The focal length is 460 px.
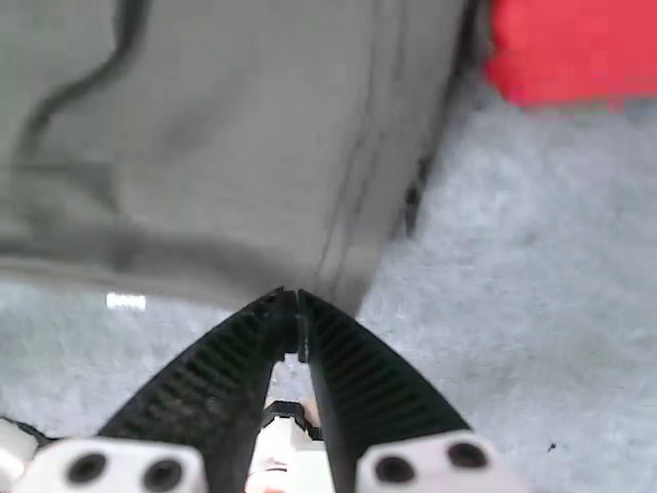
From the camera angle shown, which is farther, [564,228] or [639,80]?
[564,228]

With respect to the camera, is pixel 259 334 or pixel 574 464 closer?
pixel 259 334

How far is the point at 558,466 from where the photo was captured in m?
0.269

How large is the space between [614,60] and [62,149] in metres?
0.160

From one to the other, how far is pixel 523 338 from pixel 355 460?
146 millimetres

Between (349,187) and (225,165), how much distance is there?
4.2 centimetres

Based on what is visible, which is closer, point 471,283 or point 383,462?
point 383,462

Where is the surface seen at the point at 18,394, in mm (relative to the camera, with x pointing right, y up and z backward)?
(-162, -82, -249)

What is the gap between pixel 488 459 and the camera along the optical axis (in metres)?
0.076

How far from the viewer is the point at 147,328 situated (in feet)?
0.688

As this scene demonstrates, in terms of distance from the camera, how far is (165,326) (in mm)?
209

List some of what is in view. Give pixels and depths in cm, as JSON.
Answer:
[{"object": "red shirt", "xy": [575, 46], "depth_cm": 9.2}, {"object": "olive shirt", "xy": [226, 134], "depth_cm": 14.9}]

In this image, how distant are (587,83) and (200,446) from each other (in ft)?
0.339

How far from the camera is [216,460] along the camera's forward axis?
0.256 feet

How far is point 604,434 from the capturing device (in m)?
0.246

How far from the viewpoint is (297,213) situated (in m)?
0.162

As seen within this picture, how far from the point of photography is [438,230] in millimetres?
168

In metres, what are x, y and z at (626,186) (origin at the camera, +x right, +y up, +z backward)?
(0.100, 0.018, -0.153)
